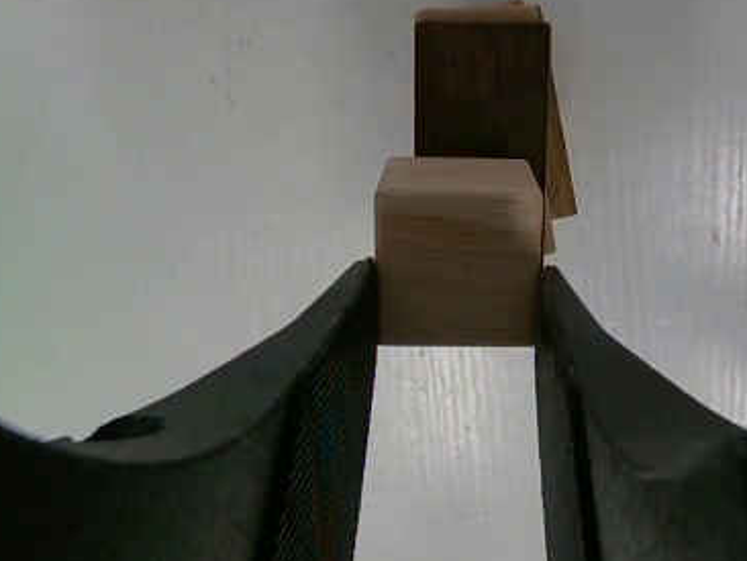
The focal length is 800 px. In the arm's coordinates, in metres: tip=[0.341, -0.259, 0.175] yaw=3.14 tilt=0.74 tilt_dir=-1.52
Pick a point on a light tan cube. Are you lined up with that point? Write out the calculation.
Light tan cube: at (458, 221)
Spot straight below the gripper: (457, 281)
Gap right in the image ≈ 0.000 m
Gap up in the image ≈ 0.012 m
Image right, in the arm's axes = (cos(yaw), sin(yaw)) = (cos(3.14), sin(3.14)) = (-1.000, 0.002)
Image up, in the arm's axes = (-sin(yaw), cos(yaw)) = (-0.002, -1.000)
Move = gap right · image right + gap up · image up = 0.000 · (-1.000, 0.002) + 0.012 · (-0.002, -1.000) = (0.000, -0.012) m
New position = tip + move = (0.341, -0.259) + (0.000, -0.012) = (0.341, -0.271) m
Length of the move = √(0.000² + (-0.012)²) = 0.012 m
Lined up (within 0.02 m)? 0.012 < 0.02, so yes
